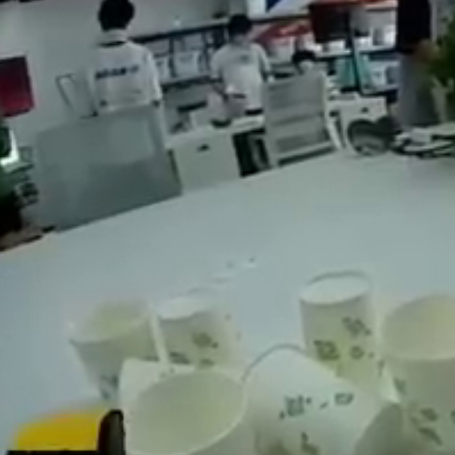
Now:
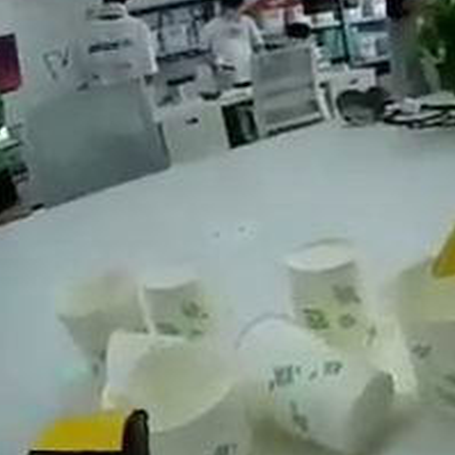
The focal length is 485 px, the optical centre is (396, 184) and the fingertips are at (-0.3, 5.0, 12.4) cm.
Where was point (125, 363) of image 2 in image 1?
[137, 390]
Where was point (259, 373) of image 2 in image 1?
[270, 403]
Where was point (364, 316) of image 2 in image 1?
[374, 348]
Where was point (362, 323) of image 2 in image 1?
[372, 355]
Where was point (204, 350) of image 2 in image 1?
[215, 380]
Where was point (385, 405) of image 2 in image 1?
[394, 436]
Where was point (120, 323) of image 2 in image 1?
[132, 350]
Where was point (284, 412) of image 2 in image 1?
[294, 441]
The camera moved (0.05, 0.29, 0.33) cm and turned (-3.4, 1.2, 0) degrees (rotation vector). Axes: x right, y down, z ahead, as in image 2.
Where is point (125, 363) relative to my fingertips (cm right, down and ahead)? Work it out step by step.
Match in image 1: (137, 390)
Lens distortion: too large to triangulate
Estimated depth ≈ 25.3 cm
Right of the camera ≈ -16.8 cm
Down from the camera ≈ 11.2 cm
From the fingertips = (right, down, depth) - fingertips = (-16.8, 11.2, 25.3) - (-0.3, 5.0, 12.4) = (-16.5, 6.2, 12.9) cm
Between the fingers? no
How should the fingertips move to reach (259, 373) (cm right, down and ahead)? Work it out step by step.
Match in image 1: (270, 403)
Lens distortion: too large to triangulate
Estimated depth ≈ 25.5 cm
Right of the camera ≈ -7.8 cm
Down from the camera ≈ 10.8 cm
From the fingertips = (right, down, depth) - fingertips = (-7.8, 10.8, 25.5) - (-0.3, 5.0, 12.4) = (-7.5, 5.8, 13.1) cm
Between the fingers? no
